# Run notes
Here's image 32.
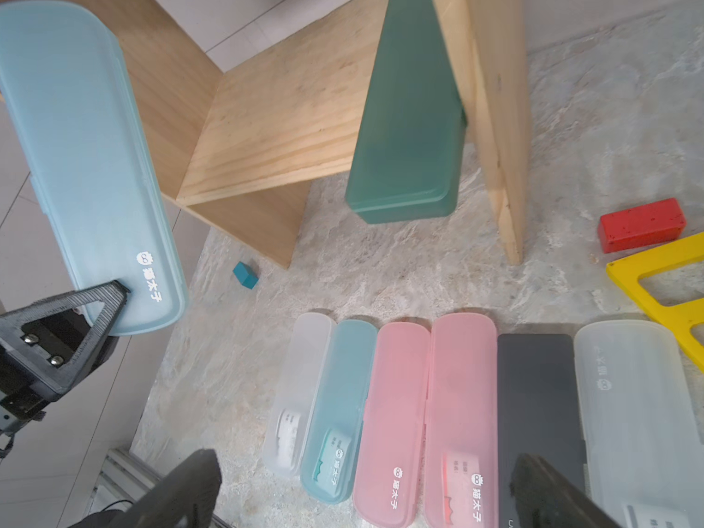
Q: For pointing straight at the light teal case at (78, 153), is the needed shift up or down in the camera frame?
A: Up.
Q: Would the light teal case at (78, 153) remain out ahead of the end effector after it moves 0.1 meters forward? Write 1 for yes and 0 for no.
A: 1
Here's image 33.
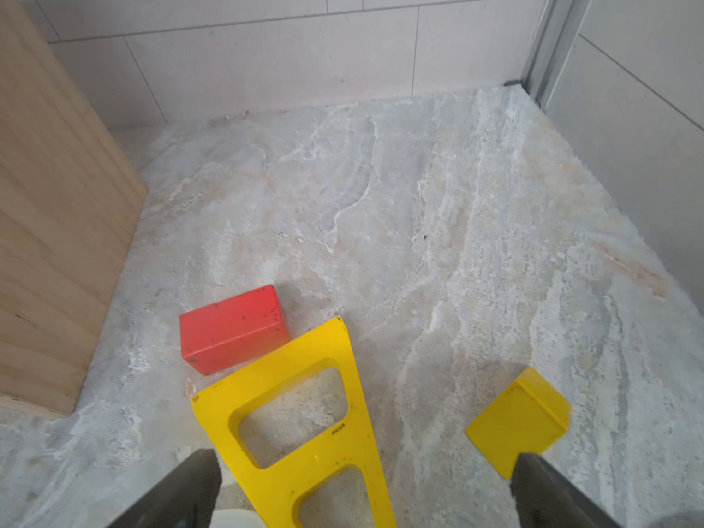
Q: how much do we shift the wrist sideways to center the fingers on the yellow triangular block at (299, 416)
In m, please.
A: 0.039 meters to the left.
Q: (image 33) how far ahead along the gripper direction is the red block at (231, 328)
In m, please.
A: Around 0.090 meters.
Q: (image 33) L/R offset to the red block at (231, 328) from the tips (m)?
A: 0.079 meters to the left.
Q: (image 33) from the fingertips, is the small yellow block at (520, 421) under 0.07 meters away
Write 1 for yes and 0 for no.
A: 0
